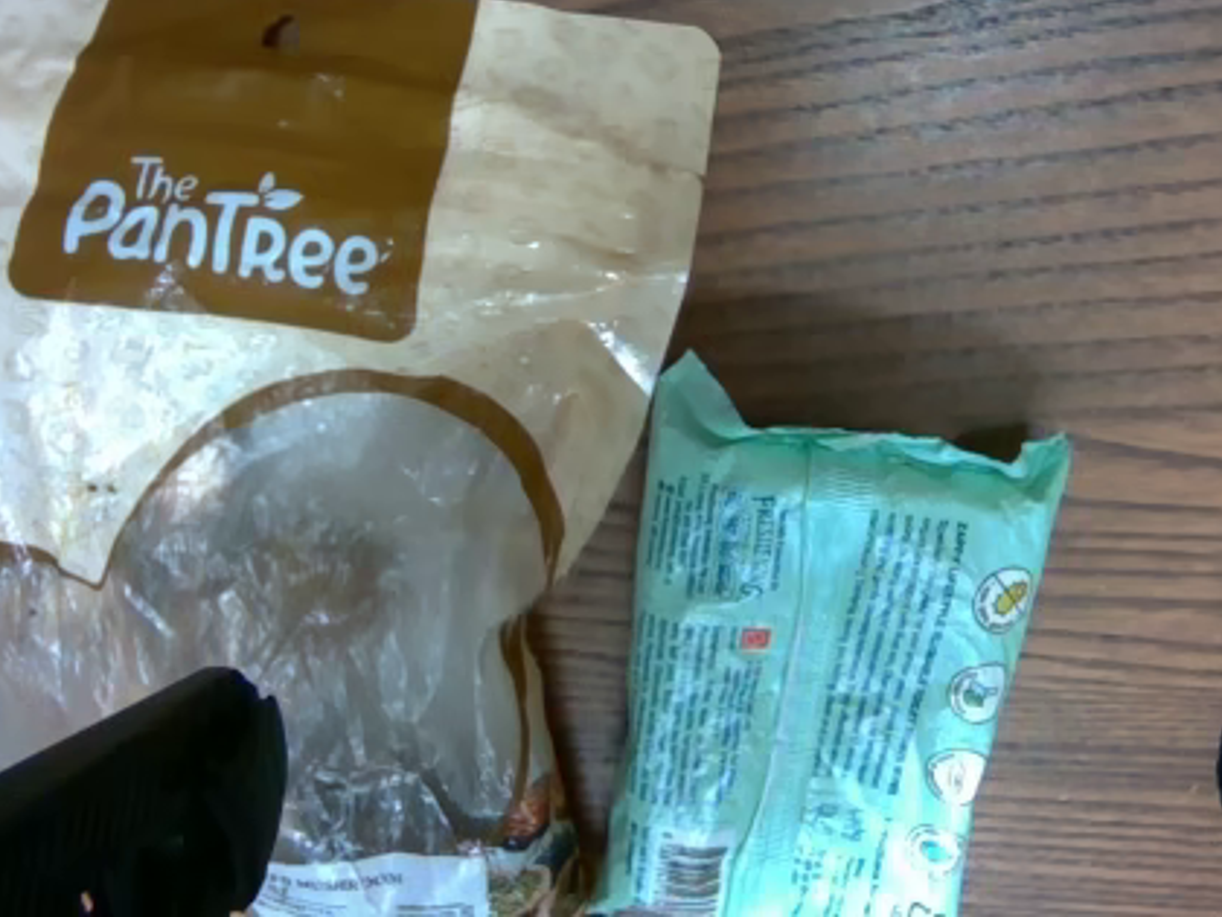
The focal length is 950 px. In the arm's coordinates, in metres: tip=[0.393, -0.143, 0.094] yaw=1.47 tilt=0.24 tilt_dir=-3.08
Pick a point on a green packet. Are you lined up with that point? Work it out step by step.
Green packet: pixel (845, 548)
Going straight down, the gripper lands at: (734, 499)
Gap right in the picture: about 0.020 m
Gap up in the picture: about -0.009 m
Picture right, in the arm's axes = (cos(yaw), sin(yaw)) = (cos(1.47), sin(1.47)) = (0.101, 0.995)
Picture up, in the arm's axes = (-sin(yaw), cos(yaw)) = (-0.995, 0.101)
Move = gap right * picture right + gap up * picture up = 0.020 * (0.101, 0.995) + (-0.009) * (-0.995, 0.101) = (0.011, 0.019) m
Goal = tip + move = (0.393, -0.143) + (0.011, 0.019) = (0.404, -0.124) m
Length of the move = sqrt(0.011^2 + 0.019^2) = 0.022 m
Lined up (within 0.02 m)? 0.022 >= 0.02, so no
